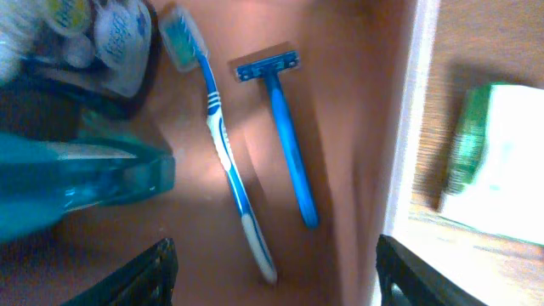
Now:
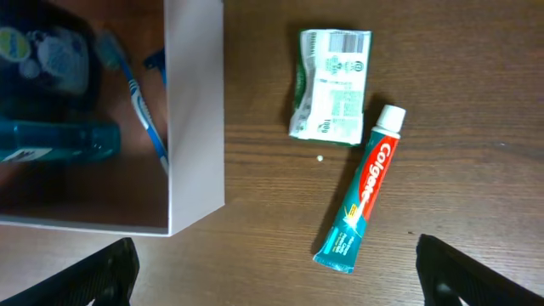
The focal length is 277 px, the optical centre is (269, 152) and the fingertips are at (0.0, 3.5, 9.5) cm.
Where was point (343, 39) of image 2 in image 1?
out of view
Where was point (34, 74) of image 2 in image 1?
[85, 61]
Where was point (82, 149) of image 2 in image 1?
[132, 191]
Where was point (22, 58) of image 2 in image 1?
[75, 30]
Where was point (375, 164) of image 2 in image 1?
out of view
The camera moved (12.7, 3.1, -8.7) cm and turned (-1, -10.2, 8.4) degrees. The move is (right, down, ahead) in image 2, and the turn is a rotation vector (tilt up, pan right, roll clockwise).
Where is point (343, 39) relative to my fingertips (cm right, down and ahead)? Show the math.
Same point in image 1: out of view, so can't triangulate
Estimated depth ≈ 21.0 cm
Right of the camera = (x - centre x) × depth / focal length = (343 - 269) × 21.0 / 277 = 5.6 cm
Down from the camera = (y - centre y) × depth / focal length = (39 - 152) × 21.0 / 277 = -8.6 cm
Offset = (right, down, depth) - fingertips = (5.6, -8.6, 21.0) - (0.0, 3.5, 9.5) = (5.6, -12.1, 11.5) cm
Would the fingertips close on that exact spot? no
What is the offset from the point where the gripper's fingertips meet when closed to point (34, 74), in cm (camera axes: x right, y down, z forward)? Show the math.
Same point in image 1: (85, 61)
Lens distortion: small
Corrected for the turn = (85, 61) rotated by (1, 10.2, -8.4) degrees = (138, 87)
Shift in x = 138 - 34 = 104 px
Pixels from centre = 138 - 269 = -131 px
Depth = (focal length × move right - pixels from centre × move ahead) / shift = (277 × 12.7 - (-131) × (-8.7)) / 104 = (3517.9 - 1139.7) / 104 = 2378.2 / 104 = 22.9 cm
Right of the camera ≈ -19.7 cm
Down from the camera ≈ -6.5 cm
Offset = (right, down, depth) - fingertips = (-19.7, -6.5, 22.9) - (0.0, 3.5, 9.5) = (-19.7, -10.0, 13.4) cm
Would the fingertips close on that exact spot? no
